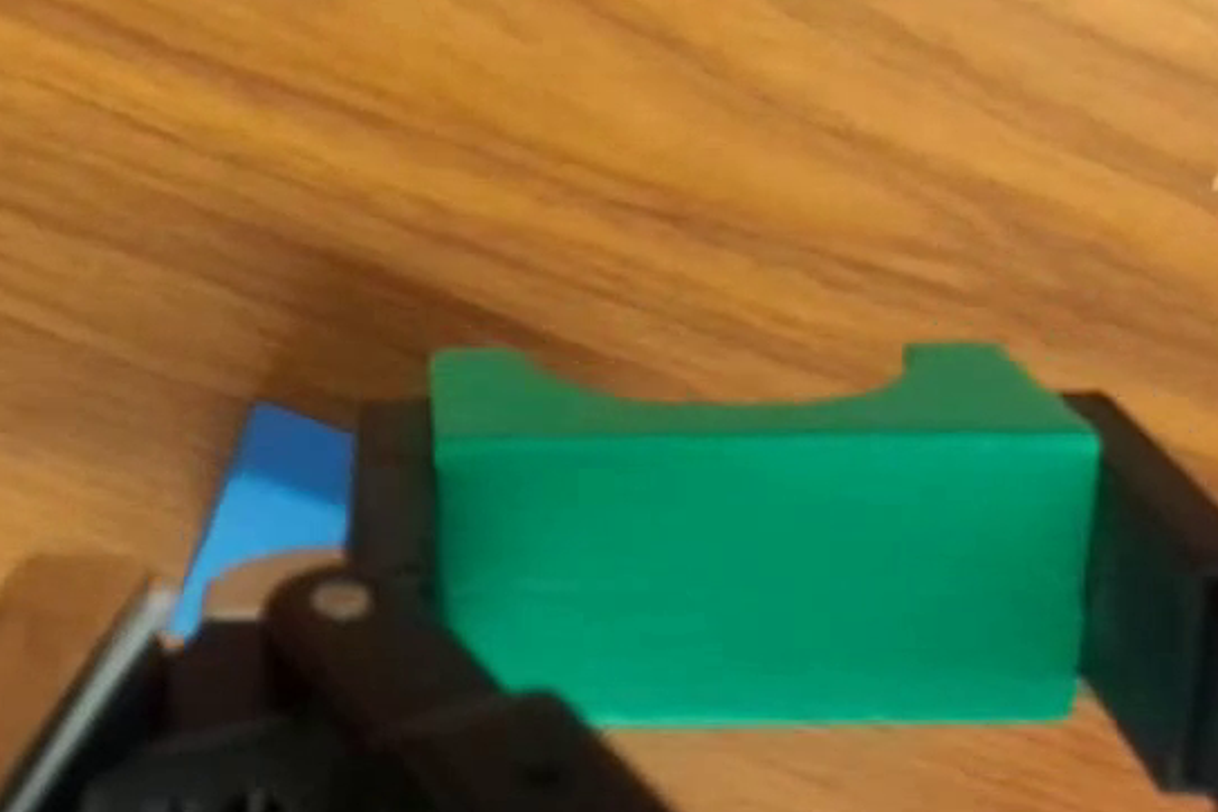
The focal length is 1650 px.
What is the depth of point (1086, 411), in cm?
15.9
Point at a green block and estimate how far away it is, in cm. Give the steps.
Location: (795, 561)
Opposite edges: (764, 406), (767, 722)
Apparent size = sqrt((767 - 764)^2 + (722 - 406)^2) = 316 px
True size ≈ 3.0 cm
Distance from the camera = focal length * true size / apparent size = 1650 * 3.0 / 316 = 15.7 cm
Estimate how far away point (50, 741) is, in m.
0.10
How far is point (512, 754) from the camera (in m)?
0.10
